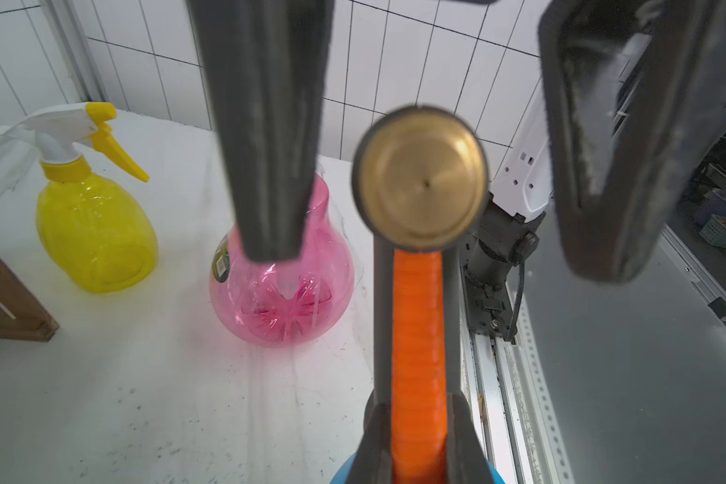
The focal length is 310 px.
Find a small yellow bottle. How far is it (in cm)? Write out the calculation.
Location: (95, 230)
Edge pixels: (49, 107), (129, 285)
Span in the image = √((129 - 49)² + (285 - 107)²) = 195 px
Physical span ≈ 17.5 cm
Depth = focal length · physical span / span in the image = 310 · 17.5 / 195 = 27.8 cm
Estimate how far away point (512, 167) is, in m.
0.349
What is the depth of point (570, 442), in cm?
35.9
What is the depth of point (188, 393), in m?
0.300
